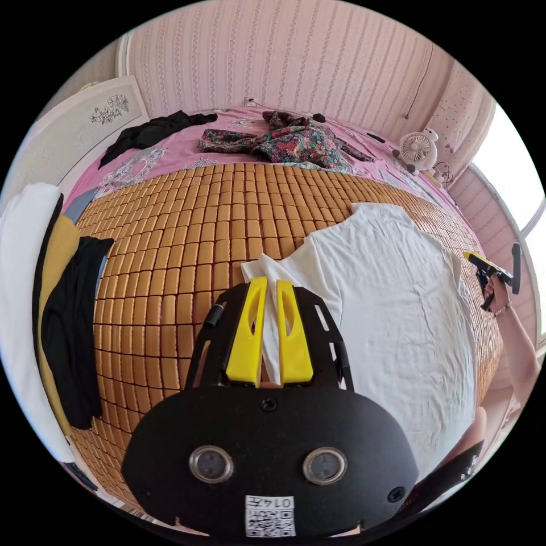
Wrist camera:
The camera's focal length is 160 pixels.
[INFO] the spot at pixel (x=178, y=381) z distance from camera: 162 mm
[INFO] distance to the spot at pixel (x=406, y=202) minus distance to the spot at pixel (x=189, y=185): 114 mm
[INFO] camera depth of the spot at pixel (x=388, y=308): 242 mm
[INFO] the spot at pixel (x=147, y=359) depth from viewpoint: 164 mm
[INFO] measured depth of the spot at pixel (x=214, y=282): 224 mm
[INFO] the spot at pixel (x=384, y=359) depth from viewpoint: 204 mm
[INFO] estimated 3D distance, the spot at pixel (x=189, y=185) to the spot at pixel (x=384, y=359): 541 mm
